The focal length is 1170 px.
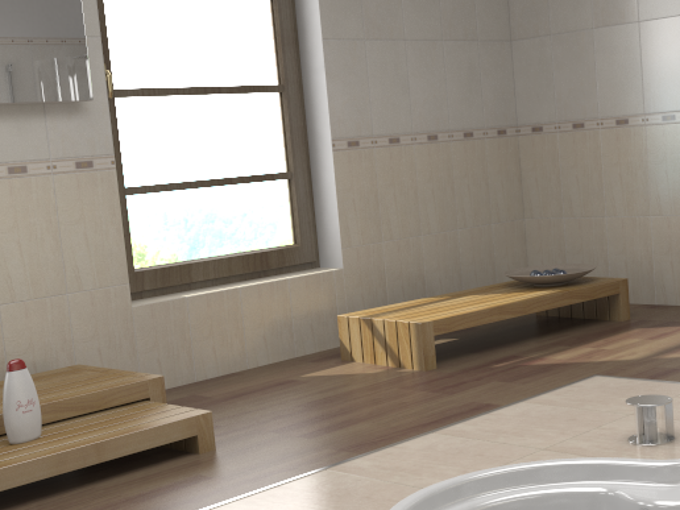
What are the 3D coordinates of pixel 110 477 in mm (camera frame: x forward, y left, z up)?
(3920, 755, -736)

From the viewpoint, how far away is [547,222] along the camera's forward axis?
22.8ft

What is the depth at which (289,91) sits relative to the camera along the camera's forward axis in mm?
6058

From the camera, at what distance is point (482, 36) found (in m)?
6.82

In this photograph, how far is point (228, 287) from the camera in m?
5.64

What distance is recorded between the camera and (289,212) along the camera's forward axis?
6.10 meters

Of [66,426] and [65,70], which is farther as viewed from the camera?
[65,70]

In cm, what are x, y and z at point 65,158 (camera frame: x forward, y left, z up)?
(504, 115, 40)

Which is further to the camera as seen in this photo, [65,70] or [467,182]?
[467,182]

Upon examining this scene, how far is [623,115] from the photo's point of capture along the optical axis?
6464 millimetres

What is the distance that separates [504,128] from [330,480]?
12.4ft

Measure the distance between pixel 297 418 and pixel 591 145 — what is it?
2.96 m

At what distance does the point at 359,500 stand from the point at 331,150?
2949mm

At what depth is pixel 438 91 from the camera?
657 cm

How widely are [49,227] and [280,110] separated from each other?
60.1 inches

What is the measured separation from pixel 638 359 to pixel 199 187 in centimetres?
223

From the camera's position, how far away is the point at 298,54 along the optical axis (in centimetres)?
612

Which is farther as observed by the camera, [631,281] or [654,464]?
[631,281]

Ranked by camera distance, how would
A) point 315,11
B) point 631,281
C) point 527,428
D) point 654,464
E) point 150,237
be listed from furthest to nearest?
point 631,281 > point 315,11 > point 150,237 > point 527,428 > point 654,464

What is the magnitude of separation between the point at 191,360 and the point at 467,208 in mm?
2048

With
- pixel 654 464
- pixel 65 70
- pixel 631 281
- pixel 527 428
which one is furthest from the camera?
pixel 631 281

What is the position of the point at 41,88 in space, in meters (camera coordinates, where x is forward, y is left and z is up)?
(4.88, 1.20, 0.67)

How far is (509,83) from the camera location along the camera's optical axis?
22.9 feet
